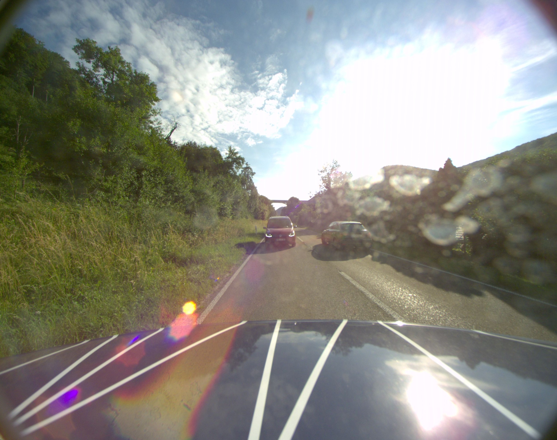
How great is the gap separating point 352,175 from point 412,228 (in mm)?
28795

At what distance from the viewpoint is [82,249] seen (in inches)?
172

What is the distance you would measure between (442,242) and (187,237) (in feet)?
41.4

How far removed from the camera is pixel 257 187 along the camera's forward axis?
4243cm

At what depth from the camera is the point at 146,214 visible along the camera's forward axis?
825 cm

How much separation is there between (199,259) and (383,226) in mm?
14576

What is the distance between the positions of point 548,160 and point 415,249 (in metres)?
5.84

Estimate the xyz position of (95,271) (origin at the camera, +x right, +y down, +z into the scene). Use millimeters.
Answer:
(-3894, 1048, 4136)

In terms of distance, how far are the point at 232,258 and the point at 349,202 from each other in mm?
19022

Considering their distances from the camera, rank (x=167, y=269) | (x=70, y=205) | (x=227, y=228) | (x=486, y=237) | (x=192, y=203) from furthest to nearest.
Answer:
(x=227, y=228), (x=192, y=203), (x=486, y=237), (x=70, y=205), (x=167, y=269)

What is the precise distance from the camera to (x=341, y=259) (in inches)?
315

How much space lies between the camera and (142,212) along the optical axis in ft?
26.5

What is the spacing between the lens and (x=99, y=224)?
610 centimetres

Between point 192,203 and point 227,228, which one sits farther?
point 227,228

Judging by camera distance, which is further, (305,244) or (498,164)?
(305,244)

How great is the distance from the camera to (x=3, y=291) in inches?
112

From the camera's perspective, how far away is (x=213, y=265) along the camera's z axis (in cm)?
669

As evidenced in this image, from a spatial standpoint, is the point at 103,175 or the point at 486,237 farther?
the point at 486,237

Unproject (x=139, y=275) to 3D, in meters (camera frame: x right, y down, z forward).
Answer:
(-3.28, 1.24, 4.58)

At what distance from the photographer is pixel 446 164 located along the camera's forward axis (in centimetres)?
981

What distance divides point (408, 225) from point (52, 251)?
1490 cm

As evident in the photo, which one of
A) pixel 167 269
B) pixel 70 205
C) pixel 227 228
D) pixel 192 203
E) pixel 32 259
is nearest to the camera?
pixel 32 259

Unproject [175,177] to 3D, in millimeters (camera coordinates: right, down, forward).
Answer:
(-6396, -2760, 12033)
